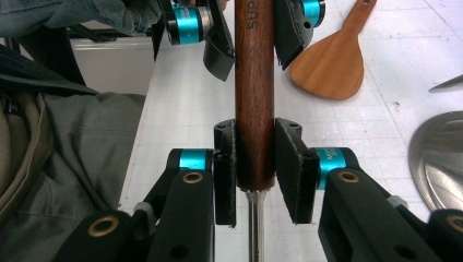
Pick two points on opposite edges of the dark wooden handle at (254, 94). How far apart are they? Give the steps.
Physical span ≈ 1.5 cm
Opposite edges: (236, 94), (273, 94)
Span in pixels = 273 - 236 = 37 px
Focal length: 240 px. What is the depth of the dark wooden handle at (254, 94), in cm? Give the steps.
Depth = focal length * physical span / span in pixels = 240 * 1.5 / 37 = 9.7 cm
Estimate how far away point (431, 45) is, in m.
0.284
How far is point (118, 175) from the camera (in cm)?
29.3
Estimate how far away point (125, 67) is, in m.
1.276
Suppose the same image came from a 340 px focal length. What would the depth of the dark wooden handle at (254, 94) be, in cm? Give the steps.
Depth = focal length * physical span / span in pixels = 340 * 1.5 / 37 = 13.8 cm
